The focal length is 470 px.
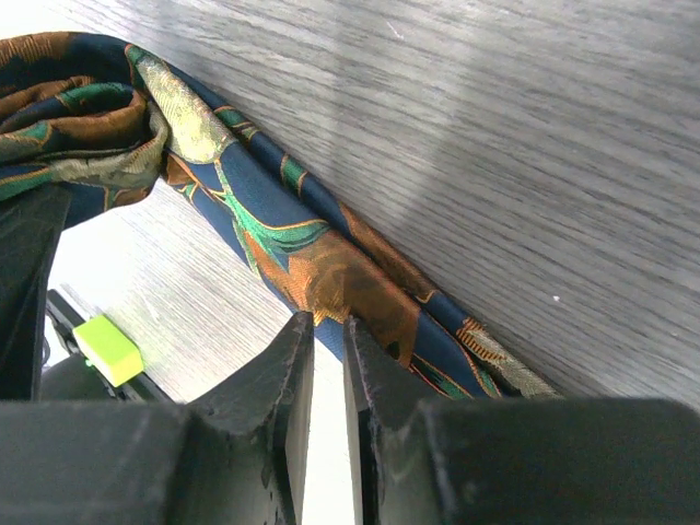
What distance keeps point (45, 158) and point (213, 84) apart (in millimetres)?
52

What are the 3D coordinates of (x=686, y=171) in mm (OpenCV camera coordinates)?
(54, -15, 77)

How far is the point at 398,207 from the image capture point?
0.119 meters

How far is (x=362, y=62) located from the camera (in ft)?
0.350

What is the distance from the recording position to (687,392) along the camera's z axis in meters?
0.094

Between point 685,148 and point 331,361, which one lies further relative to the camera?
point 331,361

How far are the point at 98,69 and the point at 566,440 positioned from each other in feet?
0.501

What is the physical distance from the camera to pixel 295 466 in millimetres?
91

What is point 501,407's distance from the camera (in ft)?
0.113

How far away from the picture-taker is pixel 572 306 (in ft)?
0.332

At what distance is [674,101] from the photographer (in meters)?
0.074

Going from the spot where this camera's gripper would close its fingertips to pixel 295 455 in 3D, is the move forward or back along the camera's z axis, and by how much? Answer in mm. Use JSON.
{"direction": "back", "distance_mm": 58}

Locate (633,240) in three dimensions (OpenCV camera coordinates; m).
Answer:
(0.052, -0.004, 0.087)

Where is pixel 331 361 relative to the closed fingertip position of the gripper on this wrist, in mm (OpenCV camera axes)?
(1, 17, 25)

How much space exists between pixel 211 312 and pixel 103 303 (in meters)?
0.168

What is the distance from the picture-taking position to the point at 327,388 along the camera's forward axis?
0.186m

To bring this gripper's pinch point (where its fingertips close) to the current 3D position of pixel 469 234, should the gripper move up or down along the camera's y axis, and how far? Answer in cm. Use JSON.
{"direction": "up", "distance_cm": 2.6}

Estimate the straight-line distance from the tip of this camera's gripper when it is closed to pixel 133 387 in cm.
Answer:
28.3

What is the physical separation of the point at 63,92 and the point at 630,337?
0.154 m

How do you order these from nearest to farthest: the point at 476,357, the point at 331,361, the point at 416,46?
the point at 416,46, the point at 476,357, the point at 331,361

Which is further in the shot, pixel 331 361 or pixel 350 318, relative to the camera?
pixel 331 361

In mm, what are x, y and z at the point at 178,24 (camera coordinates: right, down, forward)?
(-52, -72, 141)

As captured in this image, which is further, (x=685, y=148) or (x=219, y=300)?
(x=219, y=300)

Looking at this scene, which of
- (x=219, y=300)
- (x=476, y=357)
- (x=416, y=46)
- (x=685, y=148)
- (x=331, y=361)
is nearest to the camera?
(x=685, y=148)

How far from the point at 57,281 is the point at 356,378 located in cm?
40.6

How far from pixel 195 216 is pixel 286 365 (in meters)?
0.110

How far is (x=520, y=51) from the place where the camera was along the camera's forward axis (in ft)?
0.278
